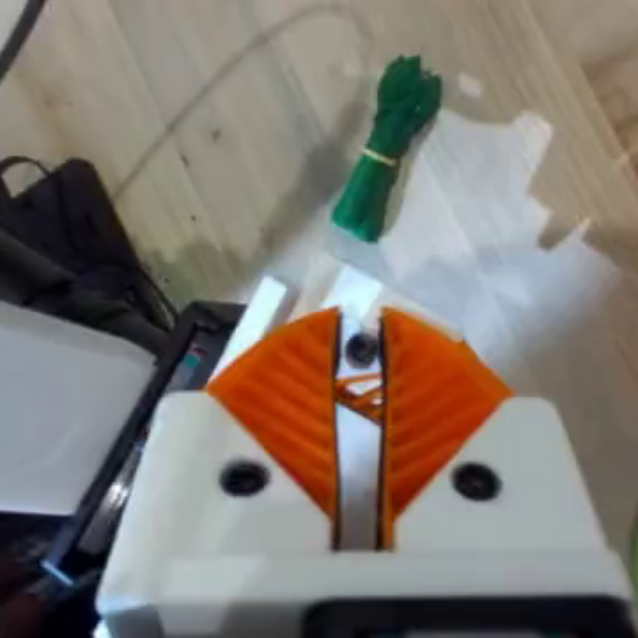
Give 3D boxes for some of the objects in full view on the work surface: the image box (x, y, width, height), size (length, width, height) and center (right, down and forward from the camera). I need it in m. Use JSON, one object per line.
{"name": "green zip tie bundle", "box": [331, 57, 112, 186], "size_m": [0.100, 0.032, 0.021], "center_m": [0.039, -0.095, 0.364]}

